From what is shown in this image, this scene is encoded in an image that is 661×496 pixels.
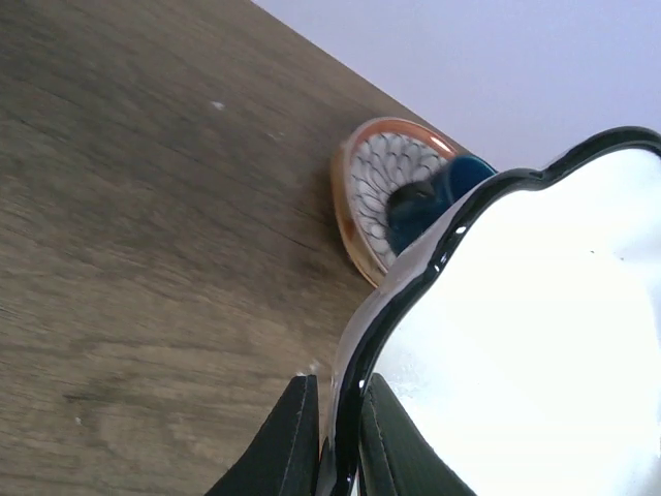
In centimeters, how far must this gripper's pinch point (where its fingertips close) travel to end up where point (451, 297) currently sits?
4.3

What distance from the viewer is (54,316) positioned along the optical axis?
9.23 inches

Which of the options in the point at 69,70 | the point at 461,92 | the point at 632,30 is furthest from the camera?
the point at 461,92

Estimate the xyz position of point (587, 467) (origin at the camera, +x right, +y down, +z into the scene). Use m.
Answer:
(0.081, 0.069, 0.128)

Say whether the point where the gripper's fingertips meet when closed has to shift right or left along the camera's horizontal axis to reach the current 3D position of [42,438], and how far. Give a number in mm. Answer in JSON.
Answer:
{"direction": "left", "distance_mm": 155}

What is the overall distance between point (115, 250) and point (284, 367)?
0.143 meters

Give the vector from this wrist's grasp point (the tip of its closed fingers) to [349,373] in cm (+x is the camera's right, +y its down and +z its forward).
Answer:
(0.2, -1.1, -1.7)

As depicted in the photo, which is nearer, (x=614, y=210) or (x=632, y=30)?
(x=614, y=210)

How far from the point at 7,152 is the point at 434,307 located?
0.936 ft

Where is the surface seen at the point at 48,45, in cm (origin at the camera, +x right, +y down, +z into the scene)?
(-21.1, -15.1, 29.4)

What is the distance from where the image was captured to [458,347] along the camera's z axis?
4.52 inches

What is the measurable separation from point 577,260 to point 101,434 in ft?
0.824

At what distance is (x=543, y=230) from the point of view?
116 millimetres

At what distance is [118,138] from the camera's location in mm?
297

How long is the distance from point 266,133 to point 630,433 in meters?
0.341

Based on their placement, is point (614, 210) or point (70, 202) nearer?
point (614, 210)

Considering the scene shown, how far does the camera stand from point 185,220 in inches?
11.88

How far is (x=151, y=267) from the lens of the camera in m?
0.275

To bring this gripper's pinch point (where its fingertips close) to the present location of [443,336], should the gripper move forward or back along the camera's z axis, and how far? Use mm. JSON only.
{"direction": "forward", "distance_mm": 18}

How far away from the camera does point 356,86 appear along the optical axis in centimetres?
48.6

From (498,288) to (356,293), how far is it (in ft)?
0.817

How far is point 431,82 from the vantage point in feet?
1.618

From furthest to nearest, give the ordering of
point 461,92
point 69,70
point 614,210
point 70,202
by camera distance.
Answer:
point 461,92 > point 69,70 > point 70,202 > point 614,210

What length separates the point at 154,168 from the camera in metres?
0.303

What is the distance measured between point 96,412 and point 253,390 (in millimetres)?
96

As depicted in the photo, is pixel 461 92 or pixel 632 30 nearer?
pixel 632 30

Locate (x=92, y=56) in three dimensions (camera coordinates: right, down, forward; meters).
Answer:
(-0.188, -0.151, 0.310)
